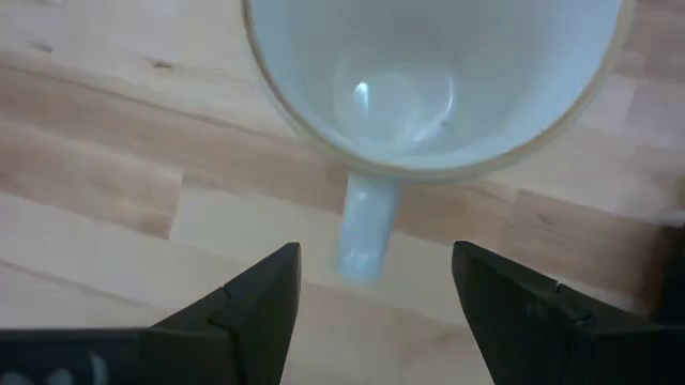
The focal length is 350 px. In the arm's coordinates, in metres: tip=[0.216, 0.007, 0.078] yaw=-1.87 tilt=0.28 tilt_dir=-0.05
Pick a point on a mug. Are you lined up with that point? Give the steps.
Mug: pixel (429, 87)
Going straight down, the gripper lands at: (373, 211)
Offset right in the image ≈ 0.031 m
Offset up in the image ≈ 0.071 m
Image right, in the arm's axes = (cos(yaw), sin(yaw)) = (cos(-1.87), sin(-1.87)) = (-0.295, -0.956)
Image up, in the arm's axes = (-sin(yaw), cos(yaw)) = (0.956, -0.295)
Move = offset right × image right + offset up × image up = 0.031 × (-0.295, -0.956) + 0.071 × (0.956, -0.295) = (0.059, -0.051) m
Target = tip + move = (0.216, 0.007) + (0.059, -0.051) = (0.275, -0.044) m
Length of the move = √(0.059² + (-0.051)²) = 0.078 m
Lined up (within 0.02 m)? 0.078 ≥ 0.02, so no
